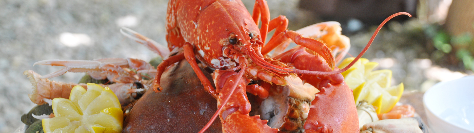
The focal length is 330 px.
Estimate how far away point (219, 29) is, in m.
0.251
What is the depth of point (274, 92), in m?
0.280
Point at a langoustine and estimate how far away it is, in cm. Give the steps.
Pixel: (96, 70)
Edge pixels: (29, 81), (153, 75)
Apparent size = √((153 − 29)² + (81 − 75)²) = 124 px
Real size ≈ 11.9 cm
Distance from the camera = focal length × real size ÷ apparent size = 330 × 11.9 ÷ 124 = 31.7 cm
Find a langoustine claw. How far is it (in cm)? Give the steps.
Pixel: (103, 68)
Edge pixels: (34, 64), (155, 71)
Apparent size = √((155 − 34)² + (71 − 64)²) = 121 px
Real size ≈ 12.2 cm
Distance from the camera = focal length × real size ÷ apparent size = 330 × 12.2 ÷ 121 = 33.3 cm
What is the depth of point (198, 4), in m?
0.283
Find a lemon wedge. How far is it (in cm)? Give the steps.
Pixel: (371, 84)
Edge pixels: (342, 61), (396, 103)
Apparent size = √((396 − 342)² + (103 − 61)²) = 68 px
Real size ≈ 7.0 cm
Distance from the camera = focal length × real size ÷ apparent size = 330 × 7.0 ÷ 68 = 34.0 cm
